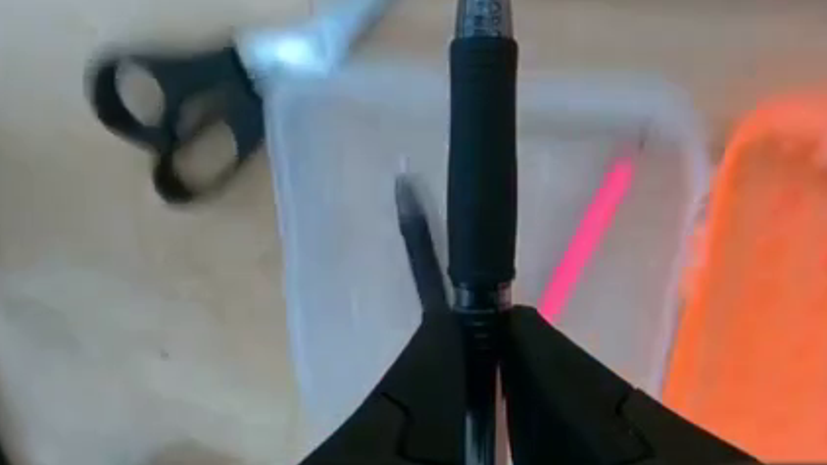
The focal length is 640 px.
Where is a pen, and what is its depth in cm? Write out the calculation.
Position in the image: (483, 46)
Edge pixels: (449, 250), (514, 250)
Span in pixels = 514 - 449 = 65 px
Actual span: about 1.0 cm
Distance from the camera = focal length * actual span / span in pixels = 640 * 1.0 / 65 = 9.8 cm
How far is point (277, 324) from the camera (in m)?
0.298
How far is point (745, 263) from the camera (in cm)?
20.1
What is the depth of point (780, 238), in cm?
19.5
